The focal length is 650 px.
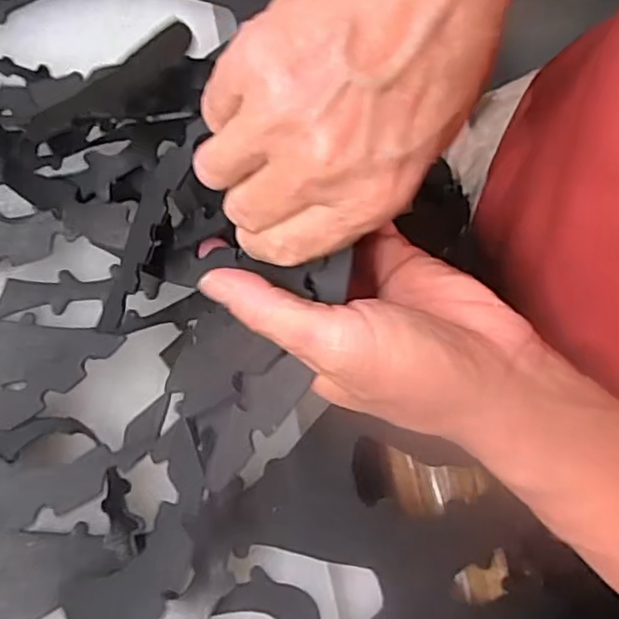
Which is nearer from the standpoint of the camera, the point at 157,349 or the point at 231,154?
the point at 231,154

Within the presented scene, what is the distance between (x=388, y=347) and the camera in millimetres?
232

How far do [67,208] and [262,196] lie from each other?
0.137m

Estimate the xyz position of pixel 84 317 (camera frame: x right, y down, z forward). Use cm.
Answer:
(-12.7, 0.4, 35.1)

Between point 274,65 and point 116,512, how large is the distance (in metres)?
0.239

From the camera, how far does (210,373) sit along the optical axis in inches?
11.34

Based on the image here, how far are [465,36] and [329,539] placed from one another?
253 millimetres

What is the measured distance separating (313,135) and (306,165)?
1.1 centimetres

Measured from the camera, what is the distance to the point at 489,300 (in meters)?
0.270

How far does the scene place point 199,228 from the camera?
30.9cm

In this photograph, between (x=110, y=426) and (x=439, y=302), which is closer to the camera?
(x=439, y=302)

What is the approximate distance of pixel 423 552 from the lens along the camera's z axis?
1.202 ft

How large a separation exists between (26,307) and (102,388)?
0.064 metres

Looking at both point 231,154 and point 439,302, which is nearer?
point 231,154

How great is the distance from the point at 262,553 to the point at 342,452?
0.221ft

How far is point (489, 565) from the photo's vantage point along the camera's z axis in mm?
377

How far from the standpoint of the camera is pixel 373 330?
9.20 inches

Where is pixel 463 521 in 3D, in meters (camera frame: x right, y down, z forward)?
(0.083, 0.118, 0.377)

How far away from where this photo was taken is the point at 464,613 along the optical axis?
14.33 inches

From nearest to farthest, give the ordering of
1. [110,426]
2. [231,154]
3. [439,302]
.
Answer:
[231,154]
[439,302]
[110,426]

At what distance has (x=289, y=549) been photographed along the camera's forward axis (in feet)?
1.133

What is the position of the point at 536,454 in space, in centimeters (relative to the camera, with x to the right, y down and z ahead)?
(8.2, 5.3, 25.1)

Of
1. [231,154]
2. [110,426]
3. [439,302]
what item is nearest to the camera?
[231,154]
